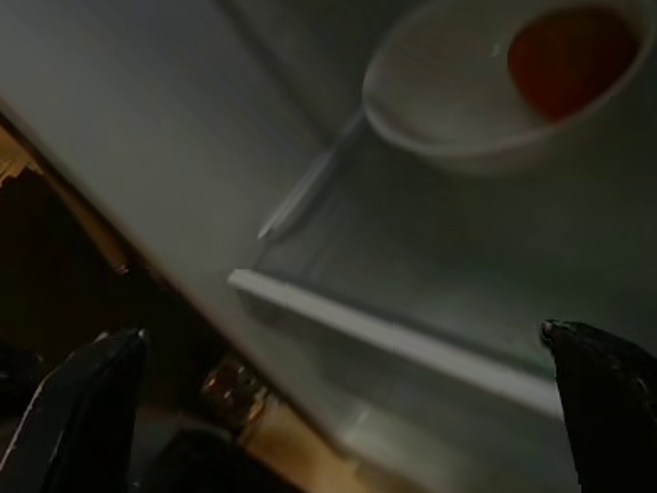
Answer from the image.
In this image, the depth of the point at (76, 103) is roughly 32.3 centimeters.
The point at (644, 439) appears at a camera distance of 8.3 centimeters.
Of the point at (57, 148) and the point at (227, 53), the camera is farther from the point at (227, 53).
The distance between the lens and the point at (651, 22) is 32.4 centimeters.
